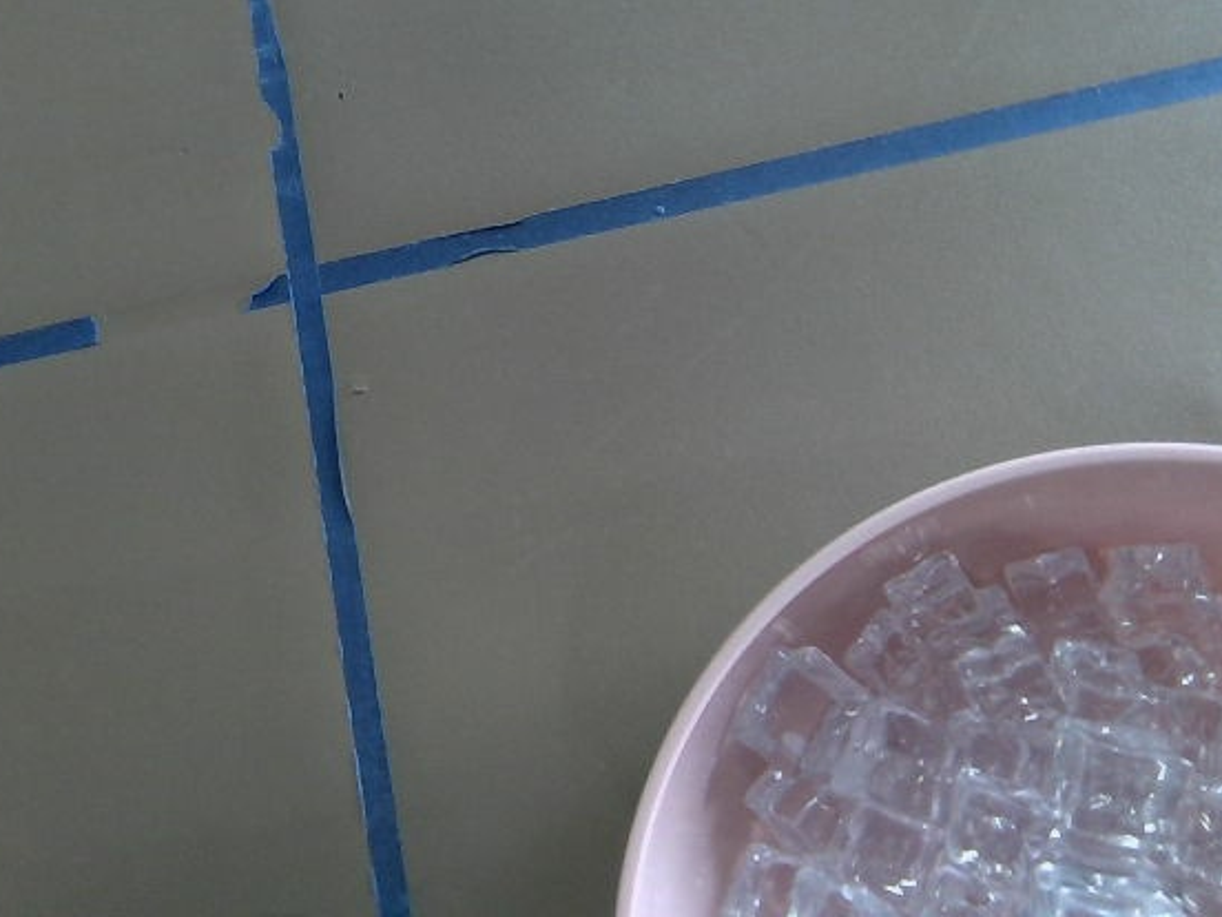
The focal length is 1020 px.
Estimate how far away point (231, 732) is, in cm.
31.3
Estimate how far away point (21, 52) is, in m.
0.352
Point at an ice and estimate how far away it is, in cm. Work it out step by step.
Location: (802, 685)
Endpoints: (754, 749), (831, 661)
Size in pixels = √((831 - 754)² + (749 - 661)²) = 117 px
Real size ≈ 2.9 cm
Depth = focal length · real size / size in pixels = 1020 · 2.9 / 117 = 25.3 cm
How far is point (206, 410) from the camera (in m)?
0.326
